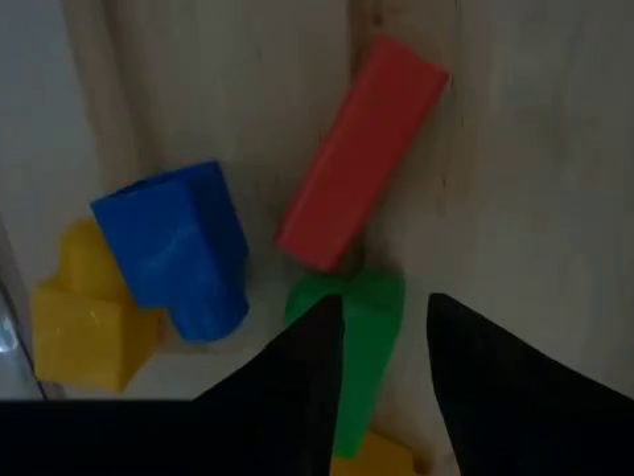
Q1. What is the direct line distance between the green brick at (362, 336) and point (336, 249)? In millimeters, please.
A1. 32 mm

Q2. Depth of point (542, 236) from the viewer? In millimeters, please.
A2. 156 mm

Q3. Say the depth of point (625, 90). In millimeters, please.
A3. 135 mm

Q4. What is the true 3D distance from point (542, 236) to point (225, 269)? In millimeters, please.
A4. 117 mm

